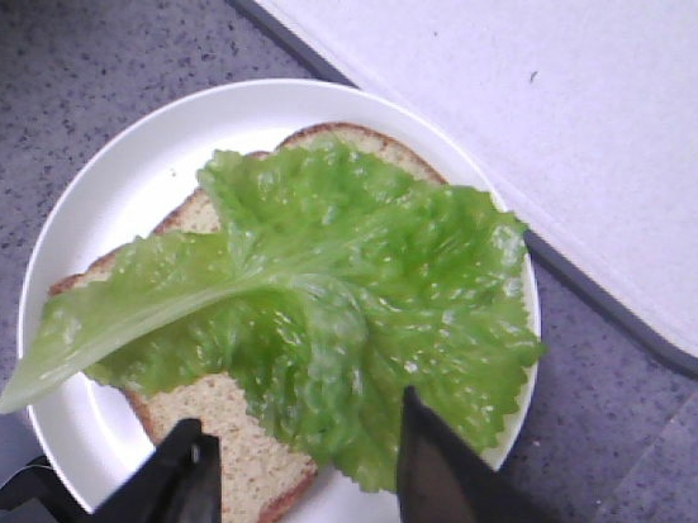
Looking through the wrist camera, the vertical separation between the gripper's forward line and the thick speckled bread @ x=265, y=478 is 60 millimeters down.
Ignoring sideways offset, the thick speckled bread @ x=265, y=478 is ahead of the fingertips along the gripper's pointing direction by 74 millimeters.
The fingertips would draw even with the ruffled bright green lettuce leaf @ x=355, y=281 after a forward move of 94 millimeters.
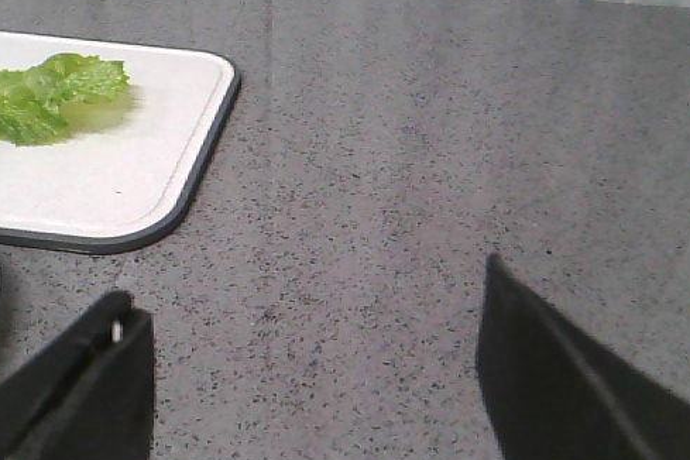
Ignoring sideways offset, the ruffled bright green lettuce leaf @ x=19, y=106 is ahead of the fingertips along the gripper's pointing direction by 352 millimeters.
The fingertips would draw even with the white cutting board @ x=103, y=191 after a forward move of 288 millimeters.
